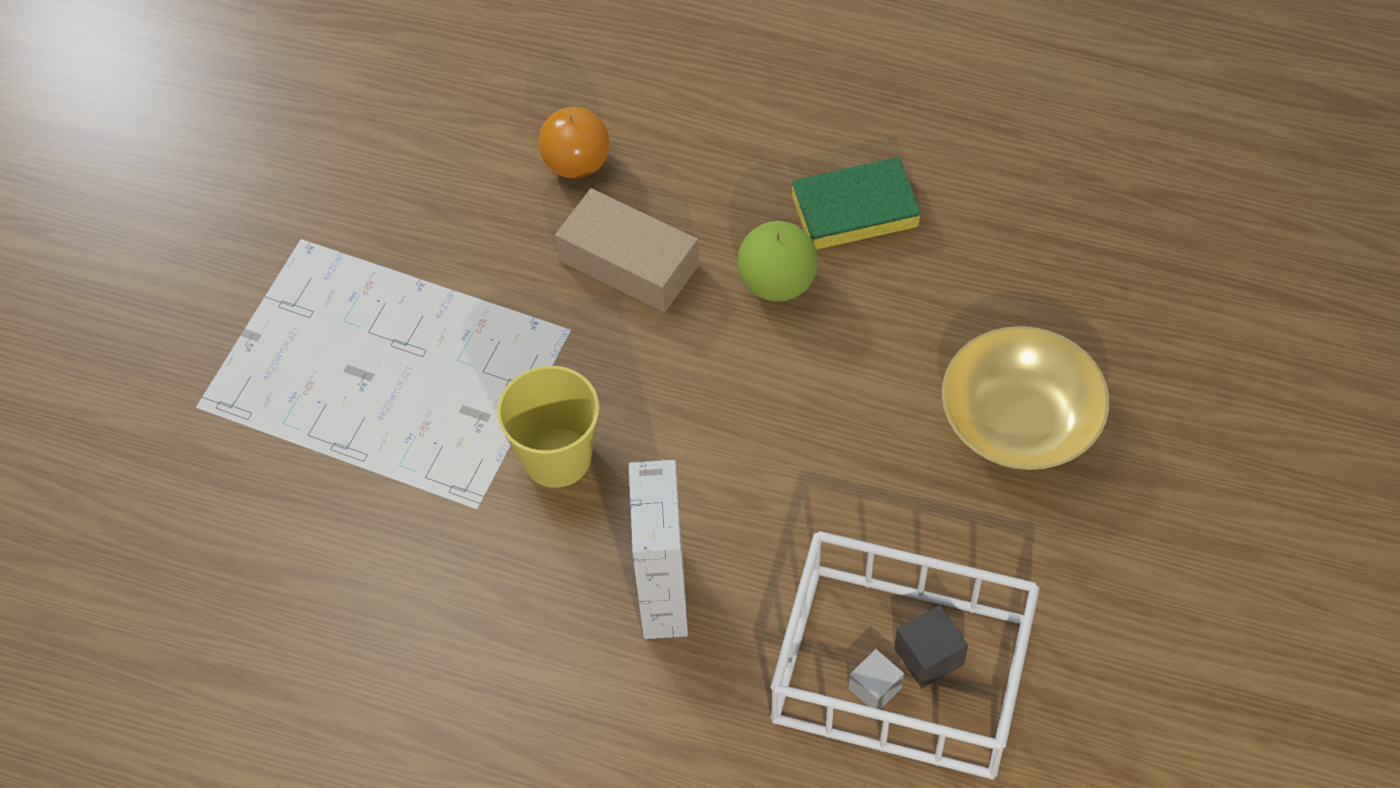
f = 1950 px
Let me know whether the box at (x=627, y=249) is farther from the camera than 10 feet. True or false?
false

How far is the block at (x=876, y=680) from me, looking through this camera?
about 5.4 feet

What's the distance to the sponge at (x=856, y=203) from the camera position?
about 6.3 feet

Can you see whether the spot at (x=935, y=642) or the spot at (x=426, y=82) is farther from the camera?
the spot at (x=426, y=82)

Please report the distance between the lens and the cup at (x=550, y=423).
about 6.0 feet

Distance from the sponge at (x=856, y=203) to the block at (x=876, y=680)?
about 1.7 feet

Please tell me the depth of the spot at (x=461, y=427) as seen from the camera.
about 6.0 feet

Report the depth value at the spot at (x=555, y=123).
about 6.4 feet

